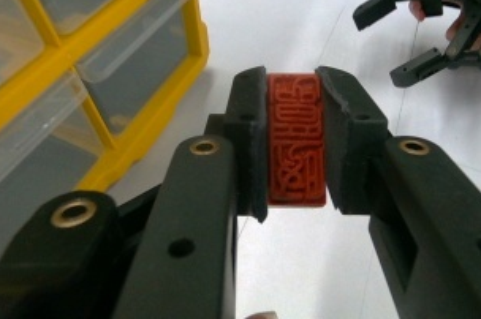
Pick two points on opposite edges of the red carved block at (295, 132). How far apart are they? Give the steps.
True size ≈ 4.1 cm
Edge pixels: (294, 74), (297, 203)
Size in pixels = √((297 − 294)² + (203 − 74)²) = 129 px
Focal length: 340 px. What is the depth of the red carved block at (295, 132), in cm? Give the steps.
Distance from the camera = focal length × true size / size in pixels = 340 × 4.1 / 129 = 10.8 cm
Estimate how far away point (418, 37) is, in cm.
40.8
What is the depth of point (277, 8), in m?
0.434
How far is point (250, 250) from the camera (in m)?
0.240
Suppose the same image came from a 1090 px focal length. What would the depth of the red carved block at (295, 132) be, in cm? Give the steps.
Distance from the camera = focal length × true size / size in pixels = 1090 × 4.1 / 129 = 34.6 cm
